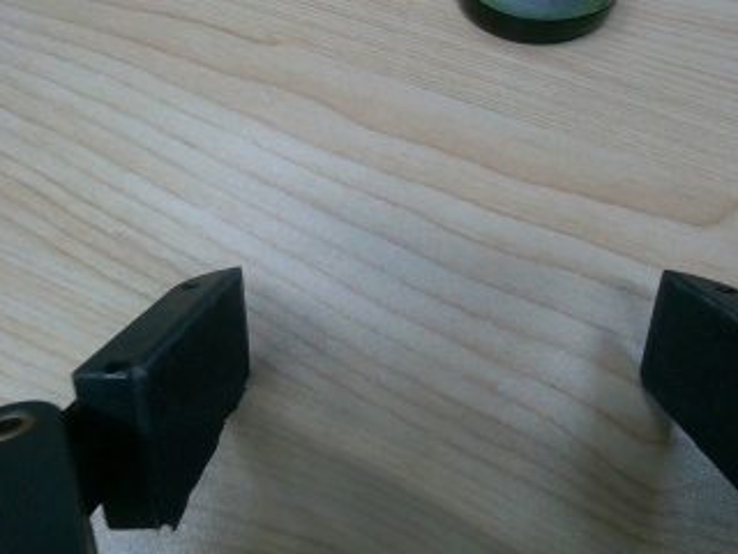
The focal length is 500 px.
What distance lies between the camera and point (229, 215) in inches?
4.77

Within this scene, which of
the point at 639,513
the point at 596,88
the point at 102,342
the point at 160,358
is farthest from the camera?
the point at 596,88

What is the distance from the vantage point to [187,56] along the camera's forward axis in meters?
0.149

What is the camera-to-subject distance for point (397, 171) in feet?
0.409

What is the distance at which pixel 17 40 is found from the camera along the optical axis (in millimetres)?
156

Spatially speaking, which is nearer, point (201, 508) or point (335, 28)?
point (201, 508)

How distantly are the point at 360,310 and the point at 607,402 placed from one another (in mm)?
53

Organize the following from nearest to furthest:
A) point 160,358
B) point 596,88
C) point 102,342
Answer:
1. point 160,358
2. point 102,342
3. point 596,88

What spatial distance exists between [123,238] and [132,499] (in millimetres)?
72

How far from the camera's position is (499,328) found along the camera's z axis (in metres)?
0.104

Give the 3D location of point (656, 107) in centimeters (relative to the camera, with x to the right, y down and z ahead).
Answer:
(7.7, -4.6, 13.0)

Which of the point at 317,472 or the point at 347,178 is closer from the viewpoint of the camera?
the point at 317,472

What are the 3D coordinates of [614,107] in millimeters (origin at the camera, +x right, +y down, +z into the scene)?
(66, -46, 131)

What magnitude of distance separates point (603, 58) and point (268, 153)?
0.323ft

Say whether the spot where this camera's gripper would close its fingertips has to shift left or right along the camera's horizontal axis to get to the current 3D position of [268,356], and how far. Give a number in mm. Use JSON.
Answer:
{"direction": "left", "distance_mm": 35}

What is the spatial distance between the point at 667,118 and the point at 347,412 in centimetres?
11.2

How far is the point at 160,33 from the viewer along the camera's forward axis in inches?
6.08

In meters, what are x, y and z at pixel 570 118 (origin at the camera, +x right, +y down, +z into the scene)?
(0.054, -0.042, 0.130)

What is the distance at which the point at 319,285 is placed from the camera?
111 mm

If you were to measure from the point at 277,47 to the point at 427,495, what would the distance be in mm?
128

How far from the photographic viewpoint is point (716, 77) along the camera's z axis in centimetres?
13.5

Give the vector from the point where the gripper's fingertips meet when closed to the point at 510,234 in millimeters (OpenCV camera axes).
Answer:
(18, -16, 3)

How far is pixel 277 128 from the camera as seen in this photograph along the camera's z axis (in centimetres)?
13.4

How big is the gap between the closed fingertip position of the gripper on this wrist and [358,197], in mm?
32

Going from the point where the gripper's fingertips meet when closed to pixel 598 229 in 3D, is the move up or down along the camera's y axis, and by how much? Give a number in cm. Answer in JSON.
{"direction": "up", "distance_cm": 1.7}

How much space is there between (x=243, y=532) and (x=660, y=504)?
0.245 ft
